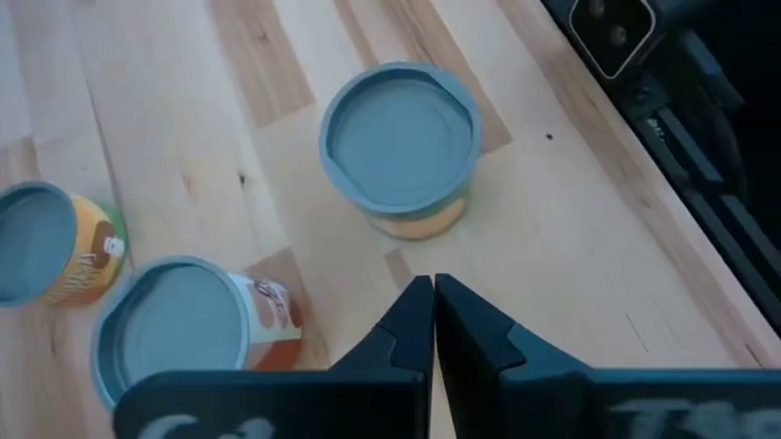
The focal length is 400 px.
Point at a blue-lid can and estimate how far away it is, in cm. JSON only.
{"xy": [400, 134], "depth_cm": 16.3}
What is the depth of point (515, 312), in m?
0.187
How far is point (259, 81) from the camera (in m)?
0.238
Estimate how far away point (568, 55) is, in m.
0.213
